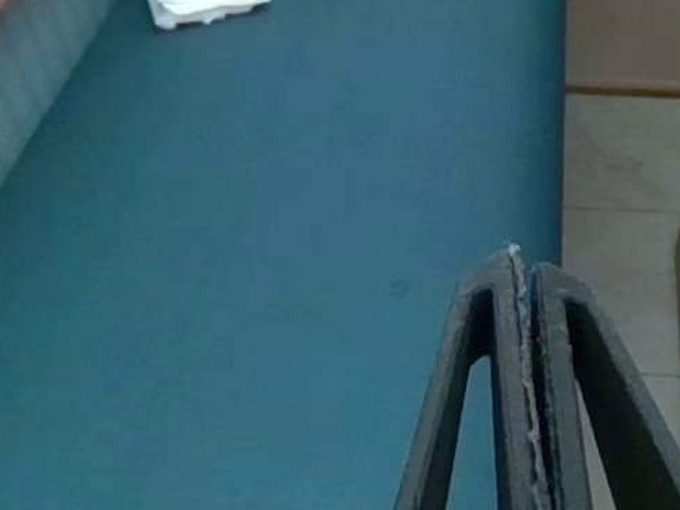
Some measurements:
What's the distance from my viewpoint to the spot at pixel <482, 13>?
Its depth is about 102.2 cm.
Estimate the distance that separates the spot at pixel <443, 66> and the spot at pixel <224, 149>.
That's roughly 24.7 cm.
Which object lies further away from the lens, the spot at pixel <472, 474> or the spot at pixel <673, 310>?
The spot at pixel <673, 310> is more distant.
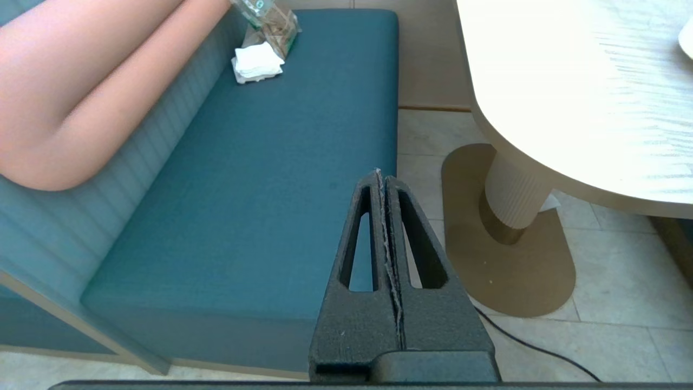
What's the distance from my viewpoint to the spot at pixel <211, 183>?
Its depth is about 75.5 cm.
Estimate the distance that separates the spot at pixel <211, 183> and the spot at pixel <575, 274>.
That's roughly 105.3 cm.
Which object lies further away from the lens, the spot at pixel <259, 32> or the spot at pixel <652, 21>?
The spot at pixel <259, 32> is more distant.
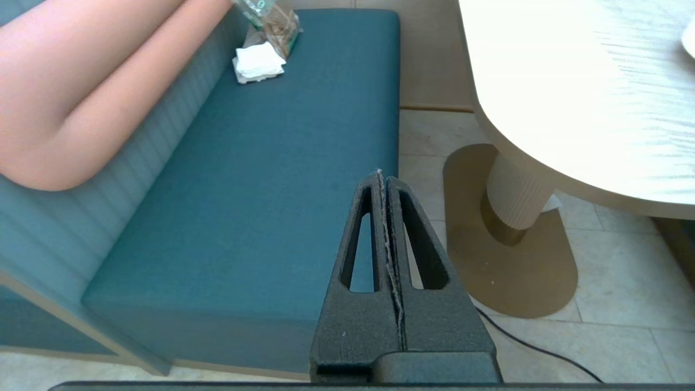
What's the distance from my viewpoint to the spot at pixel <167, 95>?
Its depth is about 80.4 cm.
Estimate the distance that separates the spot at pixel <167, 95> and the spot at pixel <26, 117>.
That's roughly 36.9 cm.
Which object lies further away from the lens, the spot at pixel <26, 117> or the spot at pixel <124, 21>?
The spot at pixel <124, 21> is more distant.
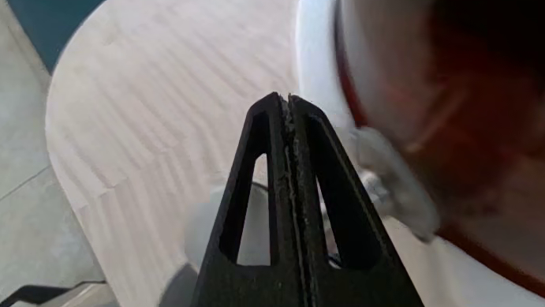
What's the distance from my viewpoint to the spot at pixel <518, 199>?
Its depth is about 10.5 cm.
Estimate the distance that separates the spot at pixel <49, 209> and the spot at pixel <518, 199>.
That's roughly 132.4 cm.
Which object lies further away from the lens, the spot at pixel <13, 86> or the spot at pixel <496, 297>?
The spot at pixel <13, 86> is more distant.
